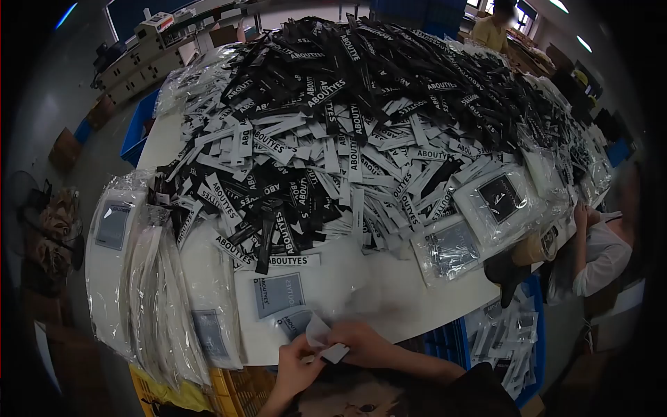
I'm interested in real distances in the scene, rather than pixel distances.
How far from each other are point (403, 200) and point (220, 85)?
0.47 metres

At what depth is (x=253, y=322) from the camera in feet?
1.12

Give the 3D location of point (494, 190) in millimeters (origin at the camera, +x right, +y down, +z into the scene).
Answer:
(327, -33, 329)

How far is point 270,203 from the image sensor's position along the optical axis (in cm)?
41.3

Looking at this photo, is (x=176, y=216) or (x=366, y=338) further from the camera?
(x=176, y=216)

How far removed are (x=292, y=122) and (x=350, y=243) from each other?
24.8 centimetres

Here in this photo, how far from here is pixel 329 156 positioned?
364 millimetres

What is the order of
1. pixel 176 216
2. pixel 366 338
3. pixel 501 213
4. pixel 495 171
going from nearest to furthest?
pixel 366 338 < pixel 501 213 < pixel 495 171 < pixel 176 216

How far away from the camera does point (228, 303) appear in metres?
0.34

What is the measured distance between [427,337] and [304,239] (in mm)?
651

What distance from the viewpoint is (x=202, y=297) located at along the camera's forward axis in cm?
33.3

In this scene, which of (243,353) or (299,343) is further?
(243,353)

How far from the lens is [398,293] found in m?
0.36

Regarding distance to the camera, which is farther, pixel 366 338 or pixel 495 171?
pixel 495 171

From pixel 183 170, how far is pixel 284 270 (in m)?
0.37

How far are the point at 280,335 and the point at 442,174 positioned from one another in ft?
1.51

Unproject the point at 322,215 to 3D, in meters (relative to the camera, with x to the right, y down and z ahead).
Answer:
(-0.014, 0.016, 0.423)

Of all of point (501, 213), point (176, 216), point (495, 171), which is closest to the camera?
point (501, 213)

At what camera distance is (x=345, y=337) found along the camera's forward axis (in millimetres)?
260

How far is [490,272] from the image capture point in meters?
0.38

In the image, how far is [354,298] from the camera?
1.194ft

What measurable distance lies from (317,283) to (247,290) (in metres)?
0.14

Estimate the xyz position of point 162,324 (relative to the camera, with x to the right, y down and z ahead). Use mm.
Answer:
(-325, 225, 267)
